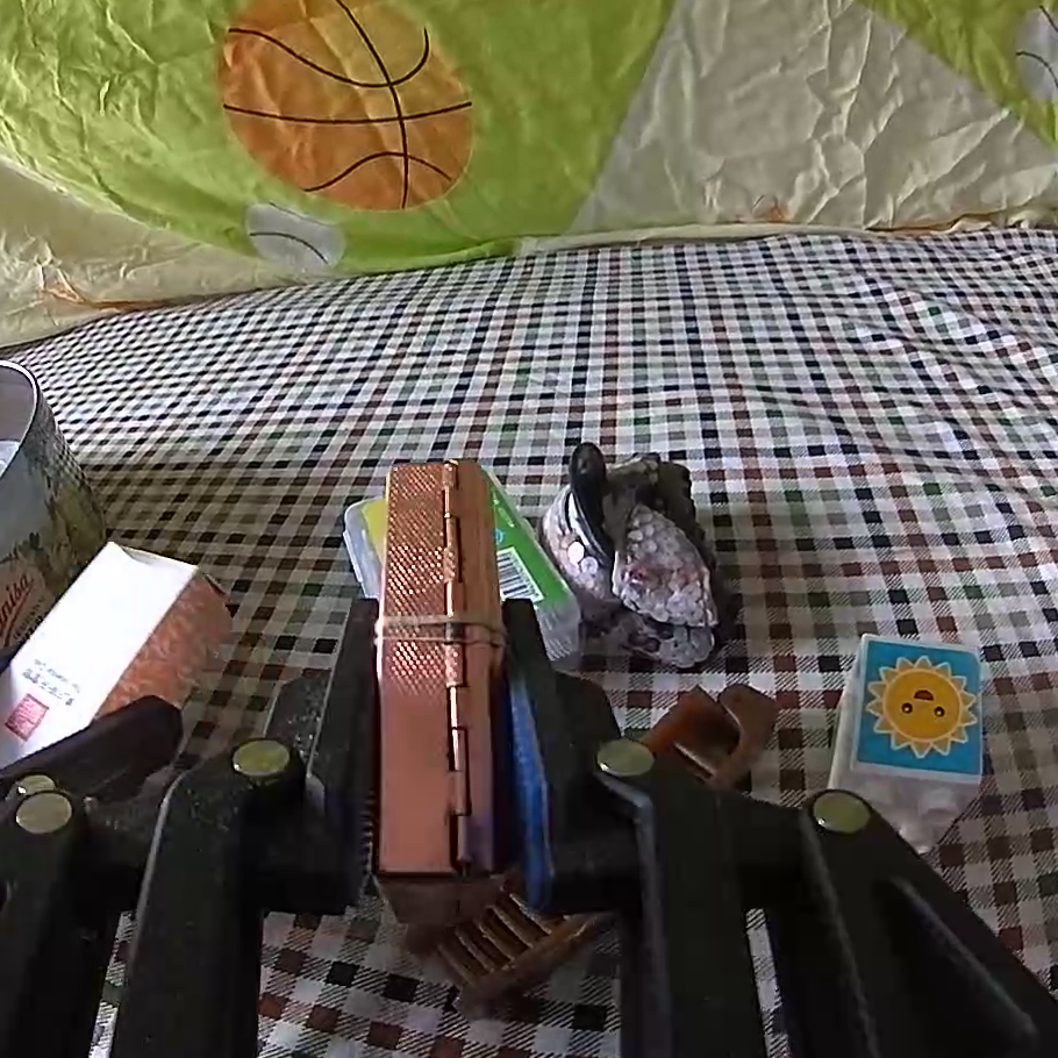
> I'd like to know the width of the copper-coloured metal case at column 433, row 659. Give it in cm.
1.7 centimeters
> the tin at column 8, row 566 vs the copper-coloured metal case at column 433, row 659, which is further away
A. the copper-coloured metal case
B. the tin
B.
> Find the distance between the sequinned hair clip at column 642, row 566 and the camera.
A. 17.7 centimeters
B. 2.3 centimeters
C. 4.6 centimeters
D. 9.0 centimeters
A.
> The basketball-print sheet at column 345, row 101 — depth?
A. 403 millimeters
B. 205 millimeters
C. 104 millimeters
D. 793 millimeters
A.
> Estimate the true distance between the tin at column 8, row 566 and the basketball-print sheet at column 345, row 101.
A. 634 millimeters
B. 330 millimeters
B.
